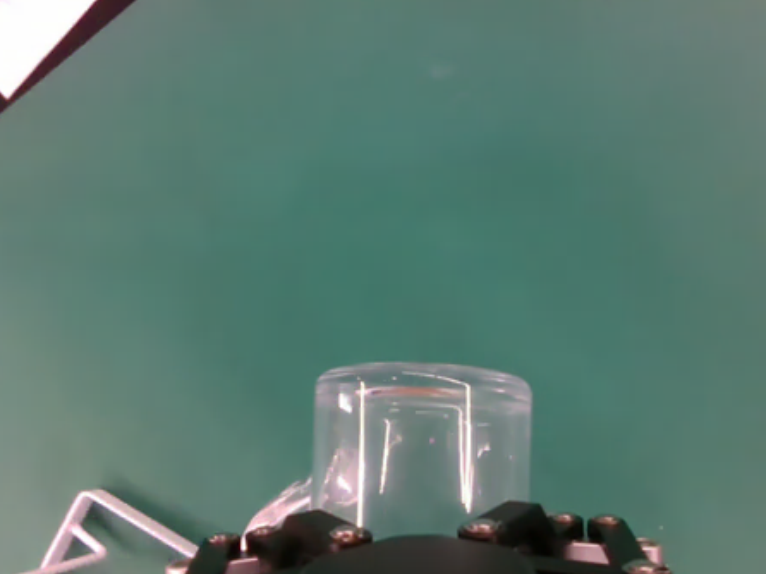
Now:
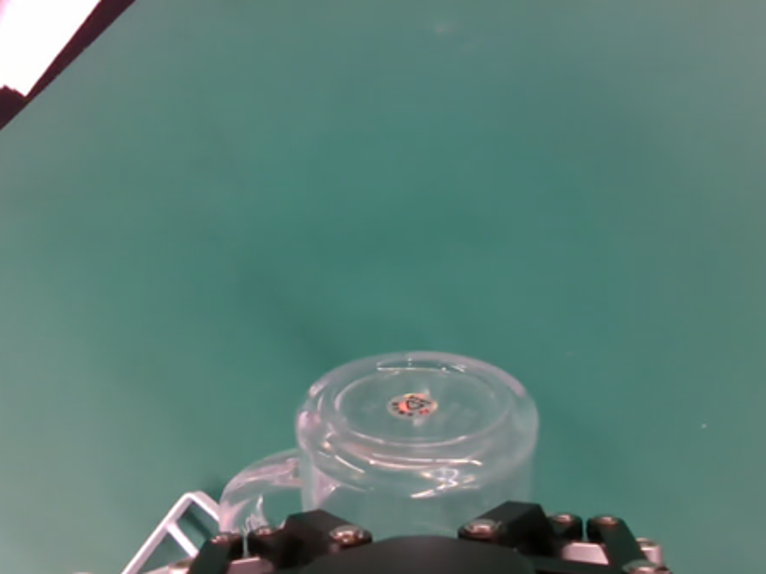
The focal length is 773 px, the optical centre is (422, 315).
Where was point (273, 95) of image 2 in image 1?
[258, 125]
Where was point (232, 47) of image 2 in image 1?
[221, 69]
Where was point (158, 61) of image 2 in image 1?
[145, 75]
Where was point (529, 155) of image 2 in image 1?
[515, 219]
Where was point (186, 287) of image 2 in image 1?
[147, 317]
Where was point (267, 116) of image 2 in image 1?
[248, 146]
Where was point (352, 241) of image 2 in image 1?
[322, 289]
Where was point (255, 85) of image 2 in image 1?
[240, 111]
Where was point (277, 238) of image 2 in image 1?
[245, 276]
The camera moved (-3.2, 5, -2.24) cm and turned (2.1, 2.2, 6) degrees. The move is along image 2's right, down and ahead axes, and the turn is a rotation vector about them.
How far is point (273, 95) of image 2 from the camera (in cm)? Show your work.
Same point in image 1: (258, 125)
Lens distortion: small
Corrected for the turn = (258, 125) rotated by (-2.1, -2.2, -6) degrees = (211, 173)
Shift in y = 173 - 95 = 78 px
Pixels from centre = 173 - 315 = -142 px
Depth = (focal length · move down - pixels from centre · move ahead) / shift = (773 · 5 - (-142) · (-2.24)) / 78 = (3865 - 318.08) / 78 = 3546.92 / 78 = 45.5 cm
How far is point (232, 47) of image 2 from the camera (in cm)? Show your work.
Same point in image 1: (221, 69)
Lens distortion: small
Corrected for the turn = (221, 69) rotated by (-2.1, -2.2, -6) degrees = (168, 121)
Shift in y = 121 - 47 = 74 px
Pixels from centre = 121 - 315 = -194 px
Depth = (focal length · move down - pixels from centre · move ahead) / shift = (773 · 5 - (-194) · (-2.24)) / 74 = (3865 - 434.56) / 74 = 3430.44 / 74 = 46.4 cm
